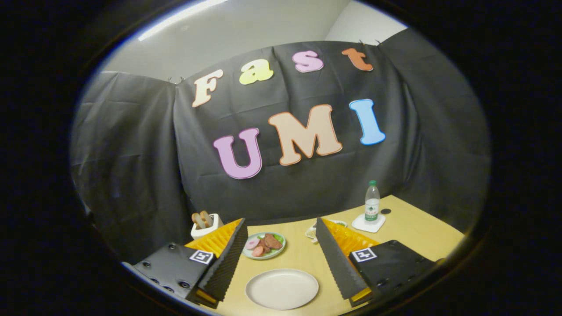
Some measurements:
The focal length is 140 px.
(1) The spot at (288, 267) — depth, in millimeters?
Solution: 375 millimeters, roughly.
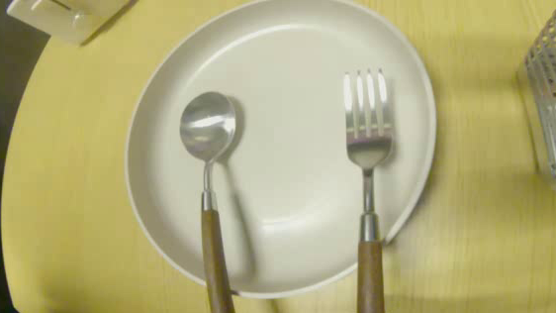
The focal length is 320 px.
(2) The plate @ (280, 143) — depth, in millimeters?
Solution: 212 millimeters, roughly.
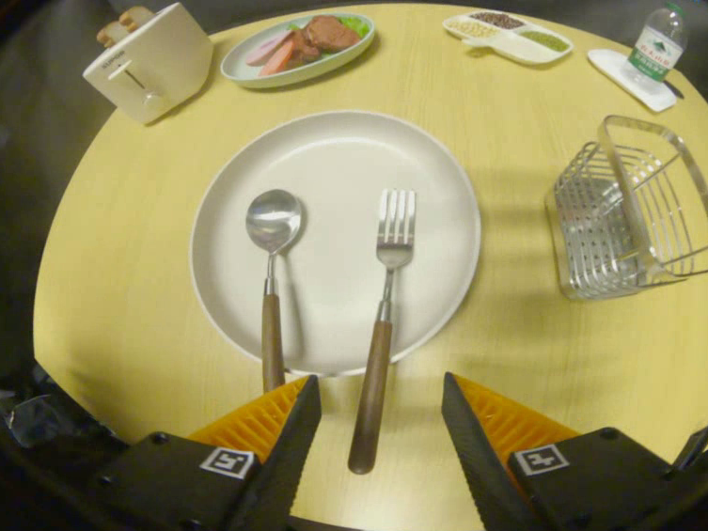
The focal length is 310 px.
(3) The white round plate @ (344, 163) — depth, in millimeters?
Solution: 241 millimeters, roughly.
